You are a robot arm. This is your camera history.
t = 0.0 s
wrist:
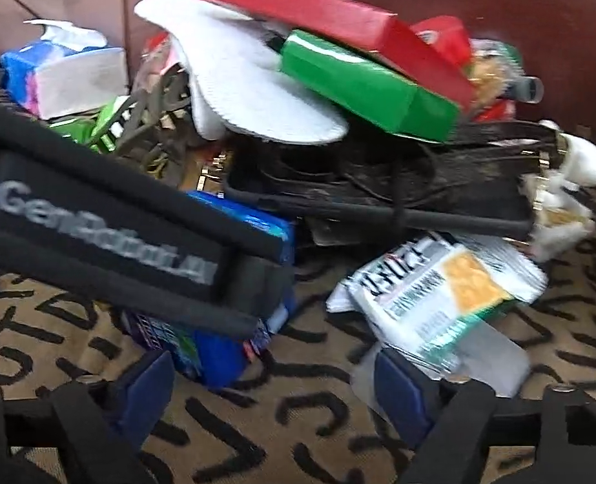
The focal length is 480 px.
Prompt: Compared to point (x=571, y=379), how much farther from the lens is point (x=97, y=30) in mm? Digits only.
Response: 269

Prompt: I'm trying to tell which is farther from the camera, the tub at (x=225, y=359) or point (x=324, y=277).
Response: point (x=324, y=277)

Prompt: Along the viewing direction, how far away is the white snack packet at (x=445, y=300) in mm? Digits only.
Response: 195

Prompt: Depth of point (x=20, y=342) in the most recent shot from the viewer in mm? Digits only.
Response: 197

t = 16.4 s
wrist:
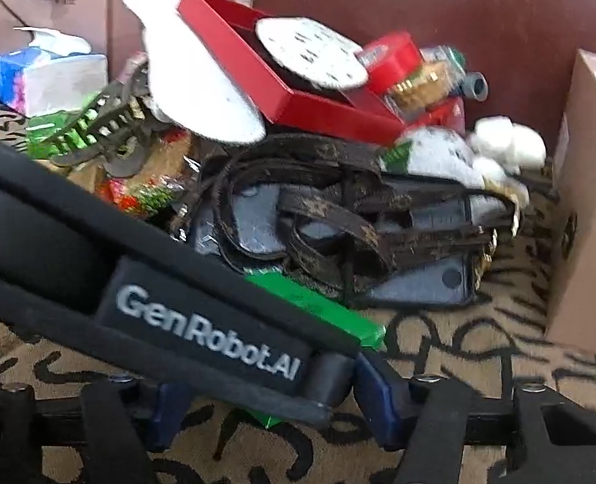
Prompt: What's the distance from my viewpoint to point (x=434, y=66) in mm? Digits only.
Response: 300

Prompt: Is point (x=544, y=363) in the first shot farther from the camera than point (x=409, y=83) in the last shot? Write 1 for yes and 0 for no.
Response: 0

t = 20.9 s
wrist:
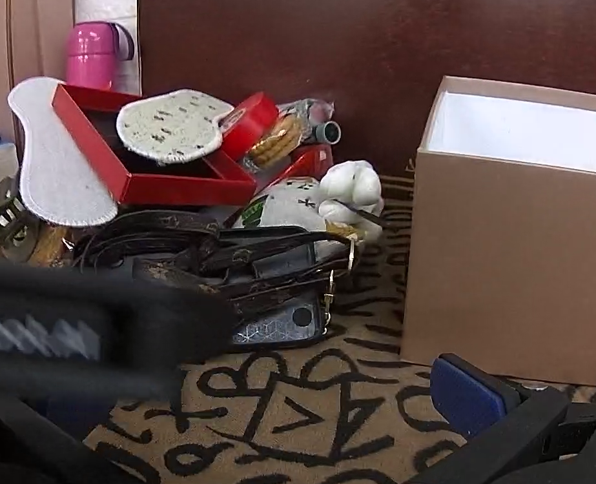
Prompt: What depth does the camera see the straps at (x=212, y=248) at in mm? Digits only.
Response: 265

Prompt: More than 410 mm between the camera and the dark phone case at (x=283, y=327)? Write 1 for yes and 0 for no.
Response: 0

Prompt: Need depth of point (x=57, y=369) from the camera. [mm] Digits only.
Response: 67

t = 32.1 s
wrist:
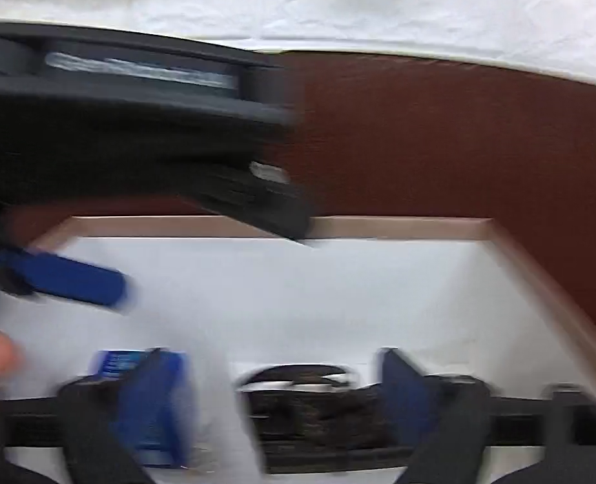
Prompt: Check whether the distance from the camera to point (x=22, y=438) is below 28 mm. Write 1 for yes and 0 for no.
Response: 0

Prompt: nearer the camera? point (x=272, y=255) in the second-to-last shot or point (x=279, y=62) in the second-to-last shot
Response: point (x=272, y=255) in the second-to-last shot

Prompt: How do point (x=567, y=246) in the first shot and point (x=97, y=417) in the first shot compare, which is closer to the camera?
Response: point (x=97, y=417) in the first shot

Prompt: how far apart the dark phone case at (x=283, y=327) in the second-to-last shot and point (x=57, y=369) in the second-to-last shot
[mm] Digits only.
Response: 201

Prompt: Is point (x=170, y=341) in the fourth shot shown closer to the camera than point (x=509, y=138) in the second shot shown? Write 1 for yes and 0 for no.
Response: 0

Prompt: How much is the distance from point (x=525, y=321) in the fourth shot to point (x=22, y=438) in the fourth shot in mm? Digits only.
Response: 239

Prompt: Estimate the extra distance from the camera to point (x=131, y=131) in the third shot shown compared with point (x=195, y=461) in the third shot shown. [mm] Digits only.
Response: 103

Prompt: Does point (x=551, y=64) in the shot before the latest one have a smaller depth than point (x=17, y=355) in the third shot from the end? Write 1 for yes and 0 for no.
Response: 0

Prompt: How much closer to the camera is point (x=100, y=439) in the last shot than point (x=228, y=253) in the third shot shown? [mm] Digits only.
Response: 196

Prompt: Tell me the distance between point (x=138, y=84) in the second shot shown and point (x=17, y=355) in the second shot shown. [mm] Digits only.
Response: 168

